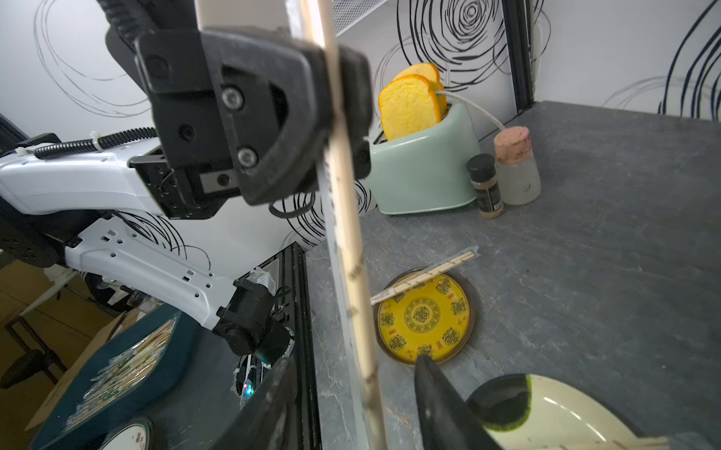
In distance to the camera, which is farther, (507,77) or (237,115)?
(507,77)

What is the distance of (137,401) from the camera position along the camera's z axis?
0.514 meters

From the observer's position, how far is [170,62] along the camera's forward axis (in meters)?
0.099

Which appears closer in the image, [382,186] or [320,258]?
[382,186]

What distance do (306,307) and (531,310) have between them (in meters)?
0.397

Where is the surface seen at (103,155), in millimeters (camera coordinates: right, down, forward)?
(-227, -58, 228)

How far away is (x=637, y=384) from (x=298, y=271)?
0.556m

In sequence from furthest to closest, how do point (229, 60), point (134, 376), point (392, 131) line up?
point (134, 376), point (392, 131), point (229, 60)

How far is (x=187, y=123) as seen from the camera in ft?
0.374

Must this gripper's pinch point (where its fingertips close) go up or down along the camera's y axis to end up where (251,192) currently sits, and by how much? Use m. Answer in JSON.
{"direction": "up", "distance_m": 0.063}

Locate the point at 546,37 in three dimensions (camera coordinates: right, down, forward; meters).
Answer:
(0.446, -0.401, 0.581)

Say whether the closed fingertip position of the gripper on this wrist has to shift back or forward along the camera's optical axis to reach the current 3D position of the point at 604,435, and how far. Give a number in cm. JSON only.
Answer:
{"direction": "forward", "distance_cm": 11.8}

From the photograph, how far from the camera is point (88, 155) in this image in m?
0.230

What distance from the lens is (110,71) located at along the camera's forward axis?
47.7cm

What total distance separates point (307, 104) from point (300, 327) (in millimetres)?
487

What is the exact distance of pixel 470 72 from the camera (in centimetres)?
62.8

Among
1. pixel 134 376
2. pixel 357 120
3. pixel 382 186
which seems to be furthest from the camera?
pixel 134 376

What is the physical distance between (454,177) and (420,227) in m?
0.119

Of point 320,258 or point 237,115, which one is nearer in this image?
point 237,115

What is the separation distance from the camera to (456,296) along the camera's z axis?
370mm

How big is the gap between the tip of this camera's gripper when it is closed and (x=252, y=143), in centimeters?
9.1

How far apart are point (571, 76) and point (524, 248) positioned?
45.0 cm

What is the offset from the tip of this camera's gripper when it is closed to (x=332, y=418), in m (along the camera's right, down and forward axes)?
(-0.029, 0.197, 0.248)

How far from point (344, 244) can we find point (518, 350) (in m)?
0.325

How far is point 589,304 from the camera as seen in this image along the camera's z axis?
29.2 cm

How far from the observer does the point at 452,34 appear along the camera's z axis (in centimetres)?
58.4

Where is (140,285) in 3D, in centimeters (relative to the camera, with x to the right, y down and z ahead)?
(-28.1, 7.7, 33.3)
